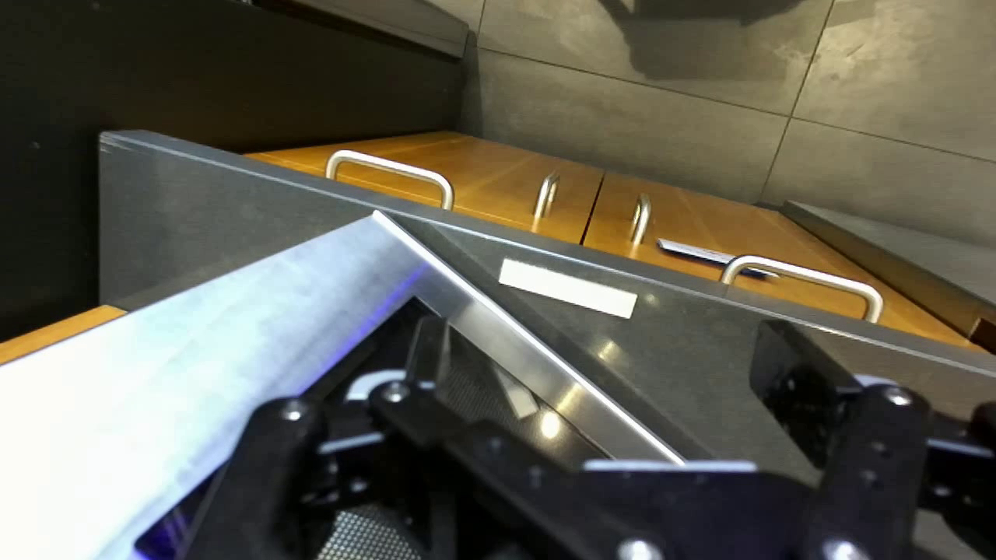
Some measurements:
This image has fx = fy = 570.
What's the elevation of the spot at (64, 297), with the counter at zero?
It's 1.1 inches up.
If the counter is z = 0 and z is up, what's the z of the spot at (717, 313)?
It's 0.0 inches up.
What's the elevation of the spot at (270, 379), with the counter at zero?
It's 6.9 inches up.
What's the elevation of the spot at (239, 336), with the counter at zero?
Its height is 6.6 inches.
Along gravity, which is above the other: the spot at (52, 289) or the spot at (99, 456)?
It's the spot at (99, 456).
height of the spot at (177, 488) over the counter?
Its height is 8.7 inches.
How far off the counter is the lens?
It's 12.4 inches up.
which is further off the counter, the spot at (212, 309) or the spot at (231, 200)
It's the spot at (212, 309).
